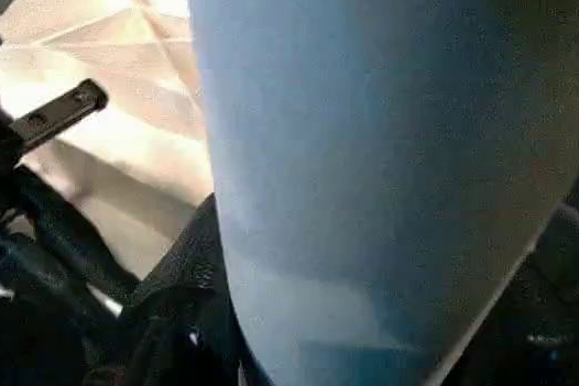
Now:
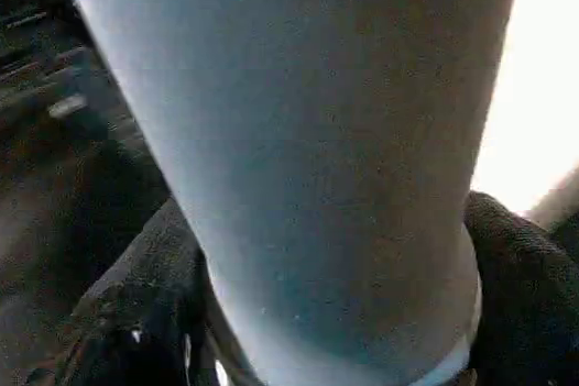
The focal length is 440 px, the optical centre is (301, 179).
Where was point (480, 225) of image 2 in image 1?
on the gripper
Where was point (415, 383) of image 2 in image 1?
out of view
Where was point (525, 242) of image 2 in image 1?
on the gripper
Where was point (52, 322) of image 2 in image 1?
out of view
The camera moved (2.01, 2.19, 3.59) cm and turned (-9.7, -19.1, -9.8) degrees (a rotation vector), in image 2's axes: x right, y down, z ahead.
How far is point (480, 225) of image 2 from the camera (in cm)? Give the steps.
Match in image 1: it moves with the camera, so can't triangulate
Depth ≈ 8.3 cm
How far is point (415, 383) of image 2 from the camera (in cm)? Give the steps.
Match in image 1: out of view, so can't triangulate
Depth ≈ 7.3 cm
